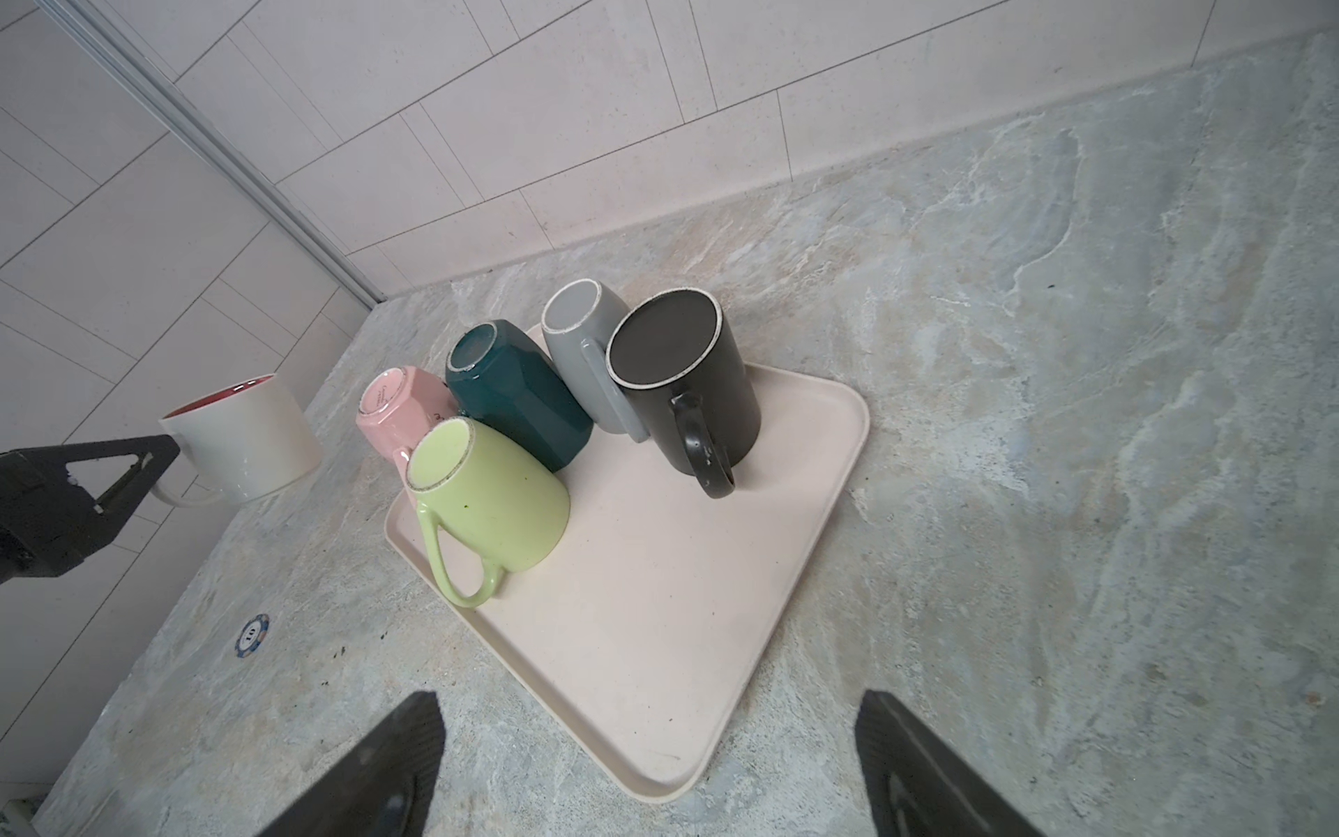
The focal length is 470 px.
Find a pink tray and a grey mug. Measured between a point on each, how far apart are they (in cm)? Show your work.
Pink tray: at (630, 632), depth ≈ 30.9 cm
Grey mug: at (583, 315), depth ≈ 33.5 cm
Offset in the image plane ≈ 20.5 cm
Depth offset = 33.5 - 30.9 = 2.6 cm
Straight-line distance = √(offset in the image plane² + depth offset²) = √(20.5² + 2.6²) = 20.7 cm
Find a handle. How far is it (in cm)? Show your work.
Pixel: (708, 460)
Edge pixels: (679, 394), (724, 496)
Apparent size = √((724 - 679)² + (496 - 394)²) = 111 px
Physical size ≈ 6.3 cm
Distance from the camera = focal length · physical size / apparent size = 470 · 6.3 / 111 = 26.7 cm
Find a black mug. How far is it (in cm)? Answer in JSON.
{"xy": [676, 364], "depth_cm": 27.8}
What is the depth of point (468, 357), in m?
0.353
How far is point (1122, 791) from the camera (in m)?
0.188
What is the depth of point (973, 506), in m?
0.263
